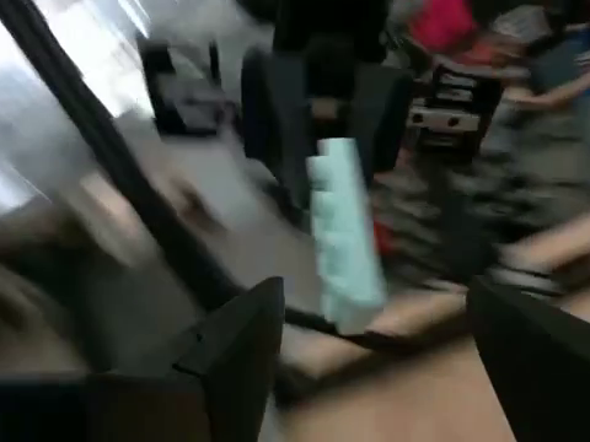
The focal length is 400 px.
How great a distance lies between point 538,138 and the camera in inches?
130.37

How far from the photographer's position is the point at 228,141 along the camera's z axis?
23.6 centimetres

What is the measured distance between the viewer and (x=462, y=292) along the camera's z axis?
25.87 inches

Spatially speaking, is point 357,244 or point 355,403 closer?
point 357,244

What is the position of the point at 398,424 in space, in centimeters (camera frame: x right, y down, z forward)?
(13.6, 26.5, 50.3)

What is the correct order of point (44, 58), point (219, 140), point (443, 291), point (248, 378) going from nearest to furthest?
point (248, 378) < point (219, 140) < point (44, 58) < point (443, 291)

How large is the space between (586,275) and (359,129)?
0.537 meters

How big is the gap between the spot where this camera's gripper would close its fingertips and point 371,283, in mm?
18

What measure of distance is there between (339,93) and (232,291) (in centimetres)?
41.6

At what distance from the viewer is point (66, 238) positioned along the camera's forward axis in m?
3.859

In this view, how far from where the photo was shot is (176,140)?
0.774 feet

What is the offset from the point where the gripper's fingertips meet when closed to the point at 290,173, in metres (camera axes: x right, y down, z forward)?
(-0.023, -0.039, 0.061)

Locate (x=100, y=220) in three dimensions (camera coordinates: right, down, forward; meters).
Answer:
(-1.756, -0.005, 3.807)

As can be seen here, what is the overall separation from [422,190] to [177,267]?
0.352 metres

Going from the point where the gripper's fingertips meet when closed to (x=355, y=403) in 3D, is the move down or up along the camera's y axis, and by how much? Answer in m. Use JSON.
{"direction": "down", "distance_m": 0.253}

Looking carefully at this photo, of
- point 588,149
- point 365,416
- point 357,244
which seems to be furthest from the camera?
point 588,149

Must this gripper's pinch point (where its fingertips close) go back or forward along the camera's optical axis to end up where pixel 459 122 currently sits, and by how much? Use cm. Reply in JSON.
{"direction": "forward", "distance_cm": 10.8}

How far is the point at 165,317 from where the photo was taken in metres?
3.660

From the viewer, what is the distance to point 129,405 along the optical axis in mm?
42

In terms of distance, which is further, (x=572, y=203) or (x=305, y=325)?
(x=572, y=203)

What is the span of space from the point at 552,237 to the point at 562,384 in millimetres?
733

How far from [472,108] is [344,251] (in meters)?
0.136

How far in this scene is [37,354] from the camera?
3694mm

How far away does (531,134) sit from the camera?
333.6cm

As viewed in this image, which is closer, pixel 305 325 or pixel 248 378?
pixel 248 378

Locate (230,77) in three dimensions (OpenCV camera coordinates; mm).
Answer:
(-34, -76, 216)

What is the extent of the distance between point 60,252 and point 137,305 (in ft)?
2.855
